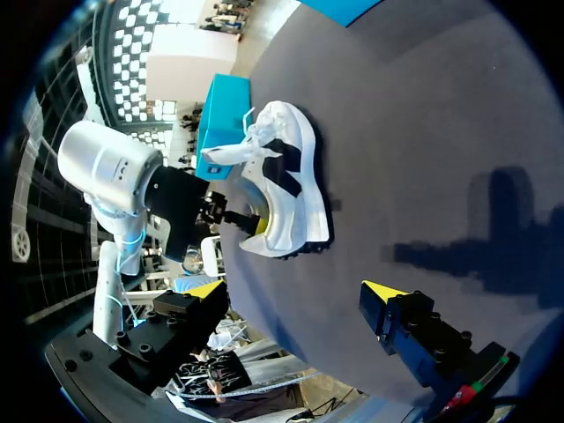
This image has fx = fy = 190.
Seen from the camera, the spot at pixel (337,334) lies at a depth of 10 inches.
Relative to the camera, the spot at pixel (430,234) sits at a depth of 6 inches.
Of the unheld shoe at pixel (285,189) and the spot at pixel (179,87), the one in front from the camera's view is the unheld shoe at pixel (285,189).
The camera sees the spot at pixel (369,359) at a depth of 8 inches.
